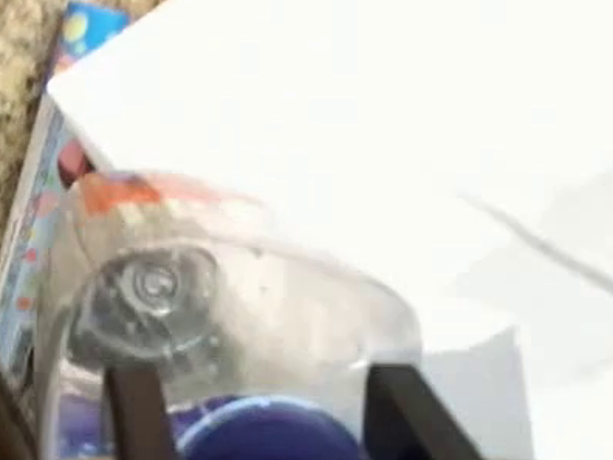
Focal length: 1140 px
> What depth does the camera see point [99, 39] at? [cm]
Around 61.7cm
> If I'm looking through this camera, how far away is point [37, 264]? [cm]
Around 62.5cm
> Please report the distance between the lens and point [494, 344]. [cm]
Around 35.5cm
> whats closer to the camera point [493, 434] or point [294, 99]
Point [493, 434]
> Distance, point [294, 99] to point [99, 39]? [cm]
Around 14.0cm
> Distance, point [493, 434] to point [37, 264]? [cm]
Around 33.6cm
